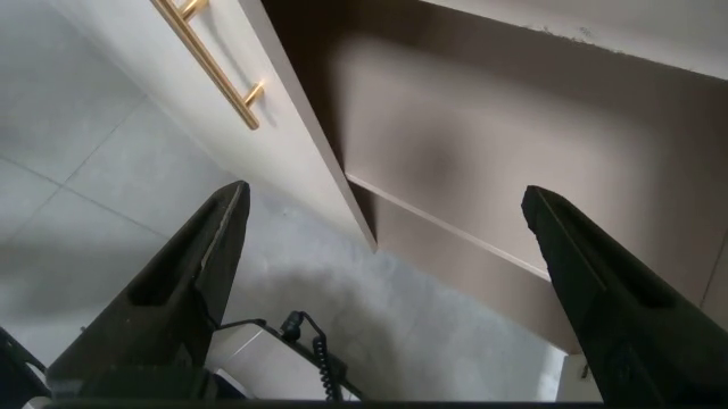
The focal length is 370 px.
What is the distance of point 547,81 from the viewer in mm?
537

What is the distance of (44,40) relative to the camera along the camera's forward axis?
1.668 ft

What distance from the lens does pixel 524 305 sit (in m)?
0.68

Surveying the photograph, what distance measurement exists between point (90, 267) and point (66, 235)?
96mm

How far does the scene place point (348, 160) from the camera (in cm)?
54.0

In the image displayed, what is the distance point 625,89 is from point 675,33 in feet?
1.63

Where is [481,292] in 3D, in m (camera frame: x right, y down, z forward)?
(0.224, 0.170, 0.706)

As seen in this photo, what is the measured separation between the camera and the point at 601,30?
0.12 m

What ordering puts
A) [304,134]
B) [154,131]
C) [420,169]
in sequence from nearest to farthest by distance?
1. [304,134]
2. [420,169]
3. [154,131]

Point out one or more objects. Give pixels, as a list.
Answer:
- gold bar handle (205,59)

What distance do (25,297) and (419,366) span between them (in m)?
0.75

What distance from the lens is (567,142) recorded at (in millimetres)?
500

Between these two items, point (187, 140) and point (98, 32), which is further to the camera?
point (187, 140)

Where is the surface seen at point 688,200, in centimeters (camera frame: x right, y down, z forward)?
(38.7, -0.3, 44.3)

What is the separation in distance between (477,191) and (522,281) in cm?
29.6

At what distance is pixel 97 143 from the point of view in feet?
2.11

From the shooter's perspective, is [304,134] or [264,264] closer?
[304,134]

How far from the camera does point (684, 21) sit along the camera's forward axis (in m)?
0.11
